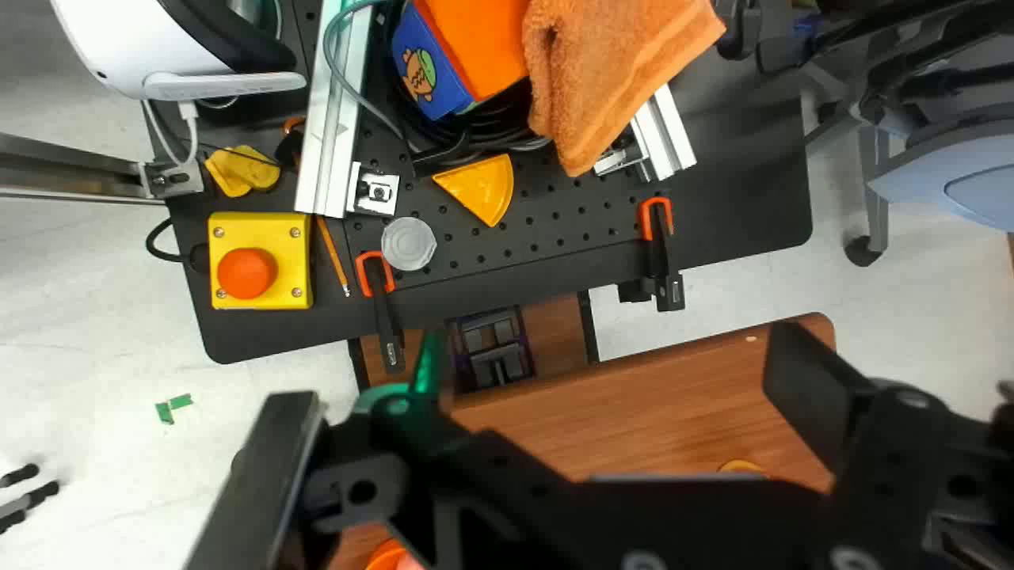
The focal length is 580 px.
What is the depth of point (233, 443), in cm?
120.9
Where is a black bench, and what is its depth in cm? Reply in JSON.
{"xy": [554, 261], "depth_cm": 53.0}
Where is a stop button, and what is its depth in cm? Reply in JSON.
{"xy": [247, 272], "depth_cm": 44.3}
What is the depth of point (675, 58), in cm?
39.7
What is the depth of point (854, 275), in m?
1.367
